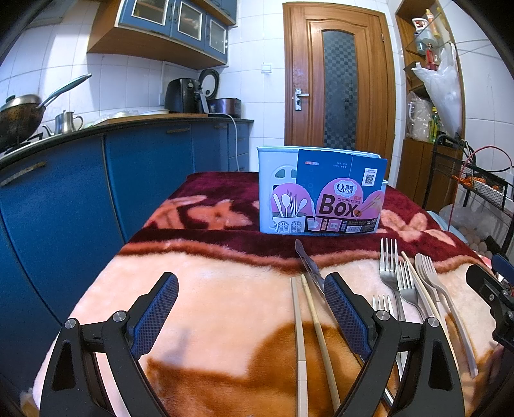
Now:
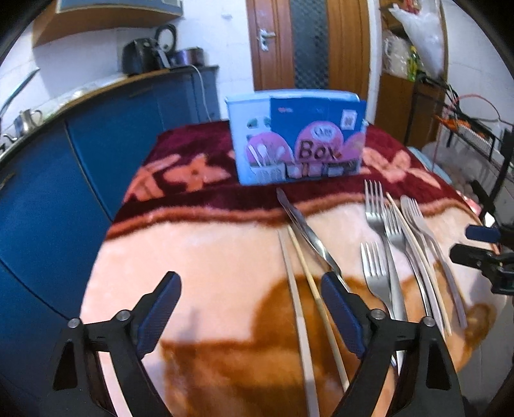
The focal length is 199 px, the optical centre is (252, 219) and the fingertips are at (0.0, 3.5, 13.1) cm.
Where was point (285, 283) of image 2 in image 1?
[291, 327]
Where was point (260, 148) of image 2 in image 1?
[284, 198]
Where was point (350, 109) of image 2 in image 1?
[372, 167]
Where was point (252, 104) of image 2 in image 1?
[282, 153]
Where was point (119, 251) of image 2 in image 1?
[130, 268]
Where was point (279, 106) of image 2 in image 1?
[307, 159]
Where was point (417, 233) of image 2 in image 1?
[430, 288]
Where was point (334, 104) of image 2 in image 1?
[357, 159]
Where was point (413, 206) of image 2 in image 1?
[427, 263]
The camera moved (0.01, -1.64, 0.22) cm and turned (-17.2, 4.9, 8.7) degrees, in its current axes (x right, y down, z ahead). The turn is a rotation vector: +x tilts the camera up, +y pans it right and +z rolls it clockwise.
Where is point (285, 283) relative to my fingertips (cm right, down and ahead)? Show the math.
Same point in image 1: (291, 327)
Lens distortion: too large to triangulate
Estimated depth ≈ 15.2 cm
Right of the camera ≈ 2.6 cm
Down from the camera ≈ 5.1 cm
From the fingertips = (right, down, depth) − fingertips = (2.6, 5.1, 15.2) − (0.0, 3.5, 13.1) = (2.6, 1.6, 2.1) cm
Between the fingers? no
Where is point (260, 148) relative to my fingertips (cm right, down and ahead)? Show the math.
Same point in image 1: (284, 198)
Lens distortion: too large to triangulate
Estimated depth ≈ 21.9 cm
Right of the camera ≈ 0.8 cm
Down from the camera ≈ -8.2 cm
From the fingertips = (right, down, depth) − fingertips = (0.8, -8.2, 21.9) − (0.0, 3.5, 13.1) = (0.8, -11.7, 8.8) cm
Between the fingers? no
